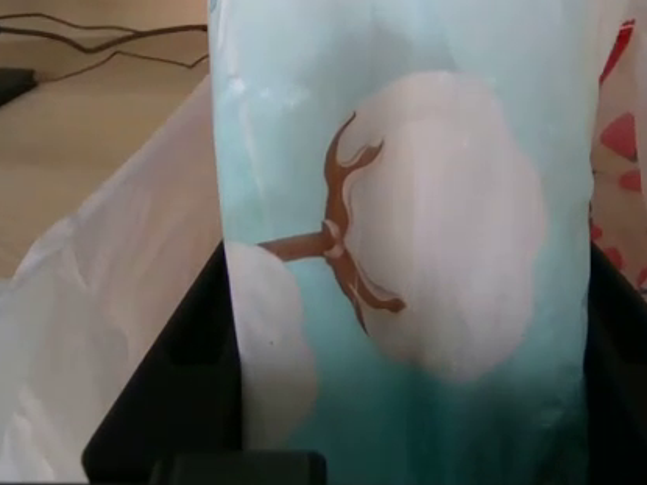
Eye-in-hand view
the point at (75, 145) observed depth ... 471 millimetres
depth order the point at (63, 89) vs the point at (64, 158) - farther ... the point at (63, 89)
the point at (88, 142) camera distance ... 470 millimetres
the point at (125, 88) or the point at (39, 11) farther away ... the point at (39, 11)
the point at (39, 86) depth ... 618 millimetres
